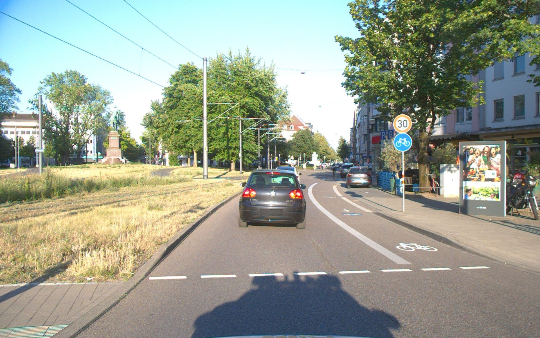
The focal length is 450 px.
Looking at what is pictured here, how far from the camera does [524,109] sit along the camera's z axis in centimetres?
3104

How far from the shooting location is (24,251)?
7795 millimetres

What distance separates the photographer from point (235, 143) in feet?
205

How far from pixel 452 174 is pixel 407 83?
4.98 m

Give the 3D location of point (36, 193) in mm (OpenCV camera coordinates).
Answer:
(-9970, 1104, 18994)

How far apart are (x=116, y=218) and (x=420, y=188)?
58.2 feet

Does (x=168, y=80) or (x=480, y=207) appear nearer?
(x=480, y=207)

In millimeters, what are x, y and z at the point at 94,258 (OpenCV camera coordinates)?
(-2659, 1293, 6724)

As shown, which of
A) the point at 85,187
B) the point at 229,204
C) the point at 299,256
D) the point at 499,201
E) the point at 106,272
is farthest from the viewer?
the point at 85,187

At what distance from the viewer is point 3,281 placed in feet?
19.4

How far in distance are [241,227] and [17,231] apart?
4852mm

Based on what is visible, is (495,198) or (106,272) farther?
(495,198)

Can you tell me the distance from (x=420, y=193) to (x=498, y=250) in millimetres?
16143

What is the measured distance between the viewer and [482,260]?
805 centimetres

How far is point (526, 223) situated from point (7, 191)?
18.0m

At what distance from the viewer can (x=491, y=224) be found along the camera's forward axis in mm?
12380

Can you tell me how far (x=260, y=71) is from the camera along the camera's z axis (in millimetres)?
64269

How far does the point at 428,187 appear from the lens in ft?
79.8

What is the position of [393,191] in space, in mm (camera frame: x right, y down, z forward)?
(6711, 1365, 25530)

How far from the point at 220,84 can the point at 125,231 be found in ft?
172

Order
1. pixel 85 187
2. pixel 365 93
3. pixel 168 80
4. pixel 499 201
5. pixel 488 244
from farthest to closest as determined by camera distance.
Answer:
pixel 168 80
pixel 365 93
pixel 85 187
pixel 499 201
pixel 488 244

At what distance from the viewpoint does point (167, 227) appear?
10259 millimetres

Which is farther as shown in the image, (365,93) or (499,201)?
(365,93)
